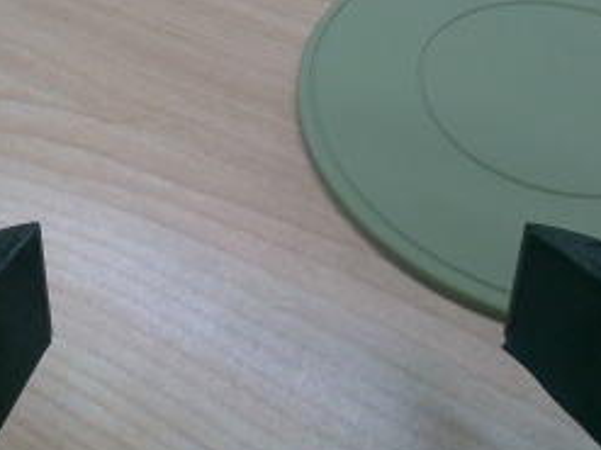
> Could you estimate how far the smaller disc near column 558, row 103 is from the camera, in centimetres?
17.3 cm
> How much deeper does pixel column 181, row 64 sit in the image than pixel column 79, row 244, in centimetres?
3.8 cm
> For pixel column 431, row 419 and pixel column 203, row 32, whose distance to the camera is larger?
Pixel column 203, row 32
